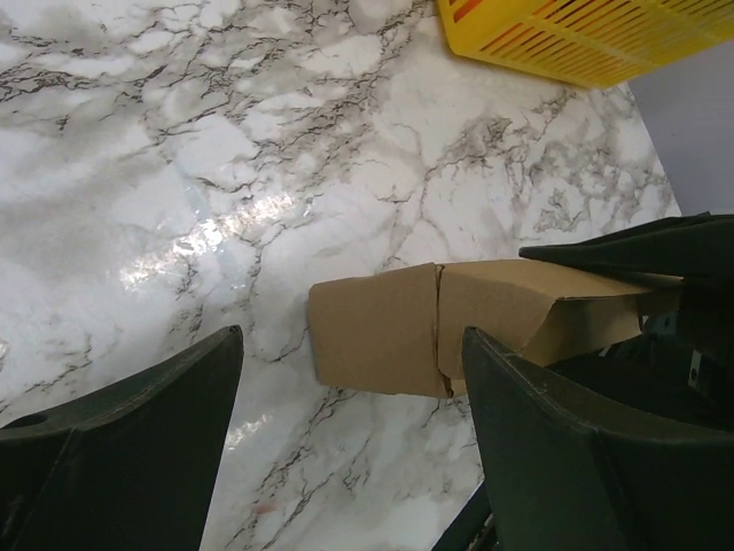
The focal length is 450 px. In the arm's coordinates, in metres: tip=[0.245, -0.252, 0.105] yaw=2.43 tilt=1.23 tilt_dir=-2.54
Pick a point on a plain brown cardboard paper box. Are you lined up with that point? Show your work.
Plain brown cardboard paper box: at (385, 330)
Where the gripper would land if it went straight down: (251, 360)
Error right in the picture ≈ 0.032 m
Error up in the picture ≈ 0.009 m
Picture right, in the arm's axes = (cos(yaw), sin(yaw)) = (cos(2.43), sin(2.43)) = (-0.757, 0.653)
Picture up, in the arm's axes = (-sin(yaw), cos(yaw)) = (-0.653, -0.757)
Move = error right × picture right + error up × picture up = 0.032 × (-0.757, 0.653) + 0.009 × (-0.653, -0.757) = (-0.030, 0.014) m
Target = tip + move = (0.245, -0.252) + (-0.030, 0.014) = (0.215, -0.238) m
Distance to move = √((-0.030)² + 0.014²) = 0.033 m
Lined up (within 0.02 m)? 0.033 ≥ 0.02, so no
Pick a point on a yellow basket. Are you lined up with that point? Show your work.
Yellow basket: at (587, 43)
Where the gripper would land if it went straight down: (251, 360)
Error right in the picture ≈ 0.242 m
Error up in the picture ≈ 0.265 m
Picture right, in the arm's axes = (cos(yaw), sin(yaw)) = (cos(2.43), sin(2.43)) = (-0.757, 0.653)
Picture up, in the arm's axes = (-sin(yaw), cos(yaw)) = (-0.653, -0.757)
Move = error right × picture right + error up × picture up = 0.242 × (-0.757, 0.653) + 0.265 × (-0.653, -0.757) = (-0.356, -0.043) m
Target = tip + move = (0.245, -0.252) + (-0.356, -0.043) = (-0.111, -0.295) m
Distance to move = √((-0.356)² + (-0.043)²) = 0.359 m
Lined up (within 0.02 m)? 0.359 ≥ 0.02, so no
